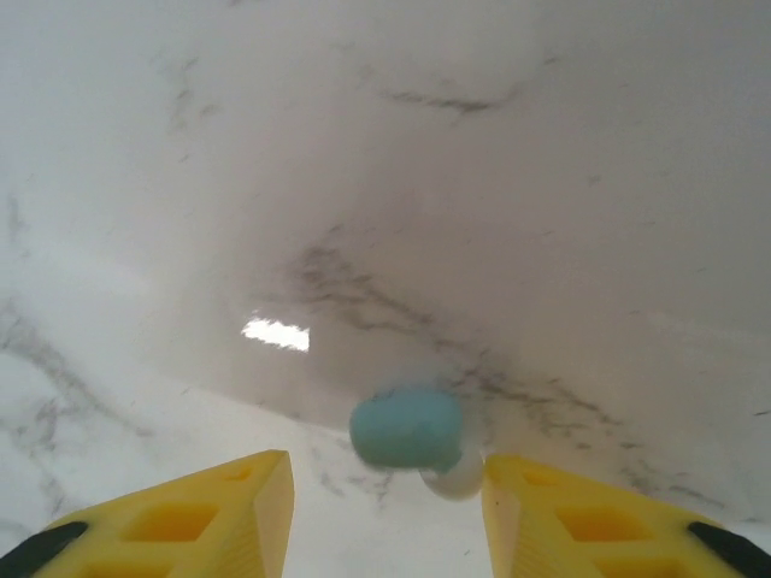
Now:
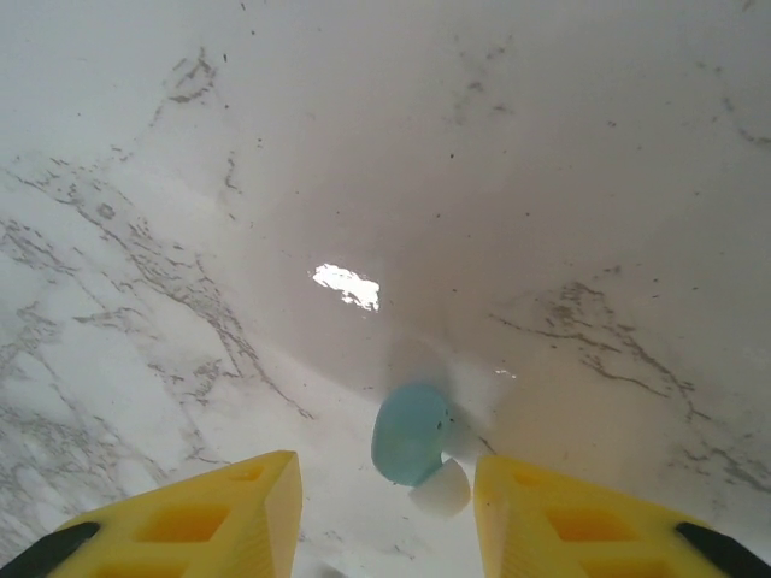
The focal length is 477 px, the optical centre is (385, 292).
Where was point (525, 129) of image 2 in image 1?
[231, 123]
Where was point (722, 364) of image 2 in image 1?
[443, 291]
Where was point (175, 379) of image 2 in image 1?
[19, 431]
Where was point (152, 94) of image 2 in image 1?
out of view
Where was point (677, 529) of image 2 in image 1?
on the gripper
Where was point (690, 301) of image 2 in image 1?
[400, 242]
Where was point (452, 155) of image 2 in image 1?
[184, 158]
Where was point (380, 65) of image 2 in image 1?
[106, 92]
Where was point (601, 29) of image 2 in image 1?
[258, 30]
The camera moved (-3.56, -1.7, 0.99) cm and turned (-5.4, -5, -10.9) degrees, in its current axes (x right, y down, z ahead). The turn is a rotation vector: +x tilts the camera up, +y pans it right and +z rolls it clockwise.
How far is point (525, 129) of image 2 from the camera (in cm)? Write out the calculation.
Match in image 1: (231, 123)
Lens distortion: small
Corrected for the turn = (231, 123) rotated by (5.4, 5, 10.9) degrees = (310, 52)
Shift in x = 310 - 525 = -215 px
Pixels from centre = 310 - 385 = -75 px
Depth = (focal length × move right - pixels from centre × move ahead) / shift = (477 × (-3.56) - (-75) × 0.99) / (-215) = (-1698.12 - (-74.25)) / (-215) = -1623.87 / (-215) = 7.6 cm
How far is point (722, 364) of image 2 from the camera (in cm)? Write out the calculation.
Match in image 1: (443, 291)
Lens distortion: small
Corrected for the turn = (443, 291) rotated by (5.4, 5, 10.9) degrees = (489, 261)
Shift in x = 489 - 722 = -233 px
Pixels from centre = 489 - 385 = 104 px
Depth = (focal length × move right - pixels from centre × move ahead) / shift = (477 × (-3.56) - 104 × 0.99) / (-233) = (-1698.12 - 102.96) / (-233) = -1801.08 / (-233) = 7.7 cm
